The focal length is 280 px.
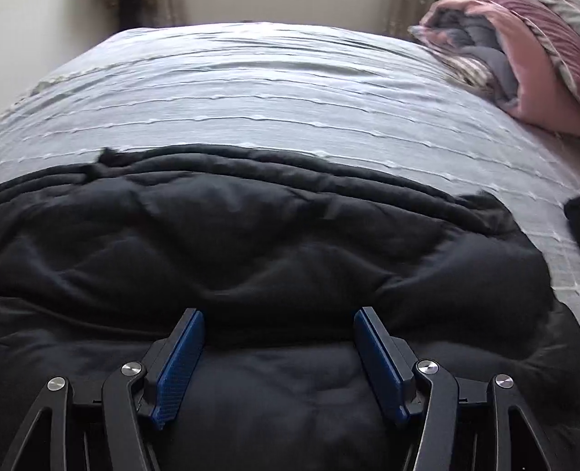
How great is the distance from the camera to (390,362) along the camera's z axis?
7.9cm

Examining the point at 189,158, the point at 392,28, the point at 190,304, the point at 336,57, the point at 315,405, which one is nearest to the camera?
the point at 315,405

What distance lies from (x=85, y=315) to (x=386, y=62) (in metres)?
0.76

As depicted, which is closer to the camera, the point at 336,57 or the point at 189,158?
the point at 189,158

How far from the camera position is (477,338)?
0.365 feet

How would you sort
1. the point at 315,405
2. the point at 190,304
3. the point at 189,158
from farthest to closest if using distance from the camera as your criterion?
the point at 189,158 > the point at 190,304 > the point at 315,405

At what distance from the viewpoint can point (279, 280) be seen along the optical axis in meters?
0.12

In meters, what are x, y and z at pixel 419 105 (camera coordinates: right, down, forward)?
(0.220, -0.220, 0.408)

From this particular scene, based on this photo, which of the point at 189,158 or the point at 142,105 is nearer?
the point at 189,158

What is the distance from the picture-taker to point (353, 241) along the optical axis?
13.4cm

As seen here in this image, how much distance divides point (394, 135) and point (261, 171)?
239 mm

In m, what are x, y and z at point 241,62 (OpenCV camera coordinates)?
(-0.095, -0.349, 0.488)

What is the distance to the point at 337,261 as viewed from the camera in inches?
5.02

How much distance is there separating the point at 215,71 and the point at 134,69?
238mm

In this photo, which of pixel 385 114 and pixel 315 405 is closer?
pixel 315 405

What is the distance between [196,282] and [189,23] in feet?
7.90

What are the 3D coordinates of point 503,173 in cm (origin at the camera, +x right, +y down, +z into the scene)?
(28.8, -8.5, 29.7)

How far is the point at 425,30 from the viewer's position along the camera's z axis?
2.417 feet

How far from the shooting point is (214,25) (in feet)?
3.13

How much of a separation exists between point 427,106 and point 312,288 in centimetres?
43.8

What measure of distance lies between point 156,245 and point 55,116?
0.49 meters

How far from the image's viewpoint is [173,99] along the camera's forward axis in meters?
0.36

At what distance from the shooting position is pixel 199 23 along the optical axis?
1675 mm
